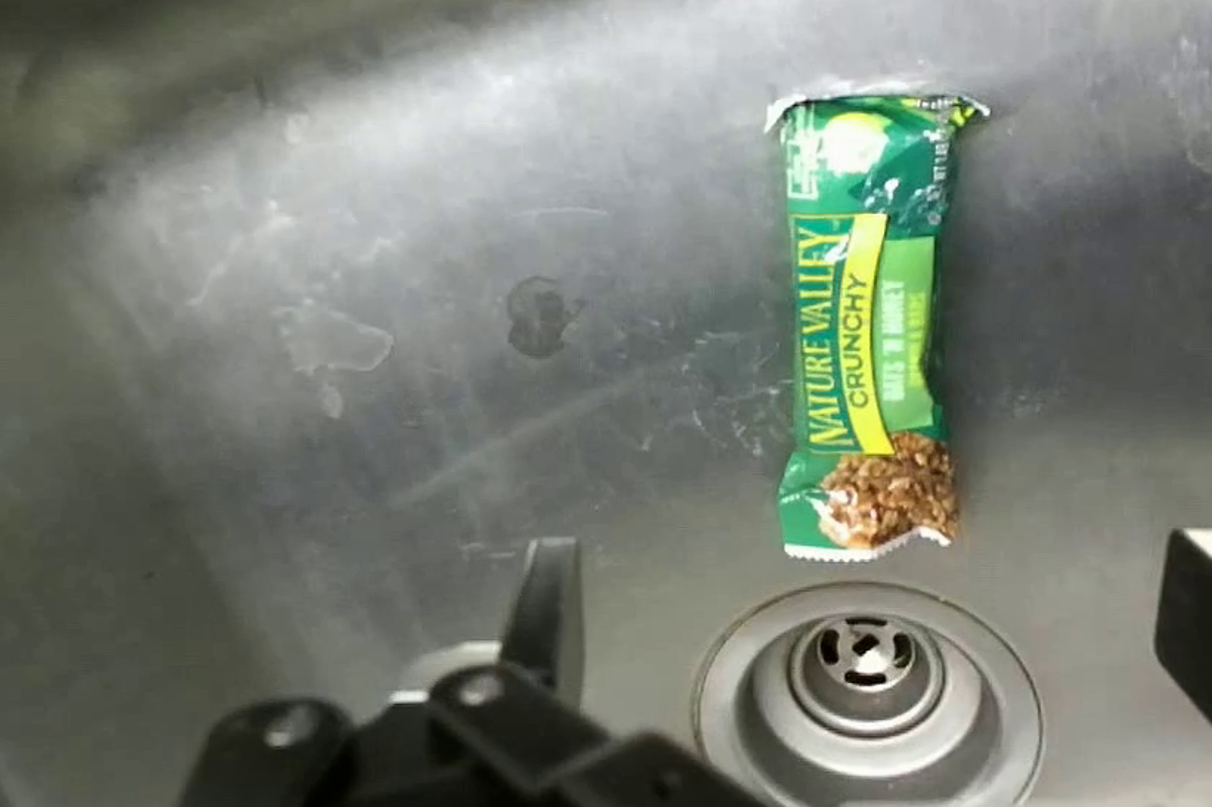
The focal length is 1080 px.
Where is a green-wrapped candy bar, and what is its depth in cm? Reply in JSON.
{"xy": [865, 496], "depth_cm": 30.0}
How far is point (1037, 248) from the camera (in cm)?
28.5
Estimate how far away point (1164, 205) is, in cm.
27.6
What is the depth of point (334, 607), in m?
0.361
